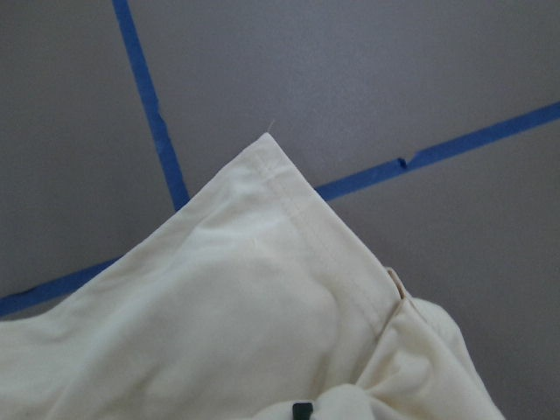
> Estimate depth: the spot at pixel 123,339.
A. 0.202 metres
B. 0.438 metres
A
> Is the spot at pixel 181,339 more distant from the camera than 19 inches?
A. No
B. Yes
A
